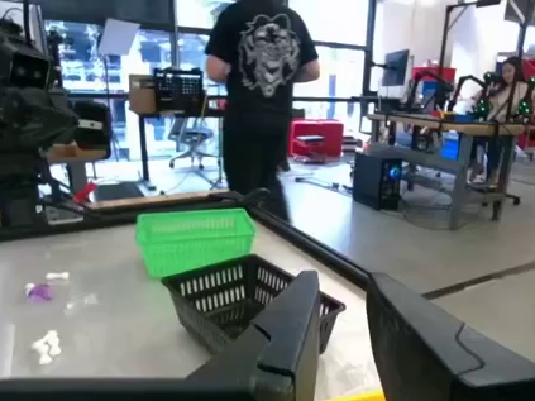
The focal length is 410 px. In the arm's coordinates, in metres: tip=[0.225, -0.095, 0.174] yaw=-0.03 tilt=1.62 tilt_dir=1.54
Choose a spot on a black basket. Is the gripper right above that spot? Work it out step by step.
Black basket: at (221, 292)
Where the gripper would land: below the picture
Error right in the picture ≈ -0.100 m
Error up in the picture ≈ 0.304 m
Picture right, in the arm's axes = (cos(yaw), sin(yaw)) = (cos(-0.03), sin(-0.03)) = (1.000, -0.030)
Picture up, in the arm's axes = (-sin(yaw), cos(yaw)) = (0.030, 1.000)
Move = error right * picture right + error up * picture up = -0.100 * (1.000, -0.030) + 0.304 * (0.030, 1.000) = (-0.091, 0.307) m
New position = tip + move = (0.225, -0.095) + (-0.091, 0.307) = (0.134, 0.212) m
Length of the move = sqrt((-0.091)^2 + 0.307^2) = 0.320 m
Lined up (within 0.02 m)? 0.320 >= 0.02, so no
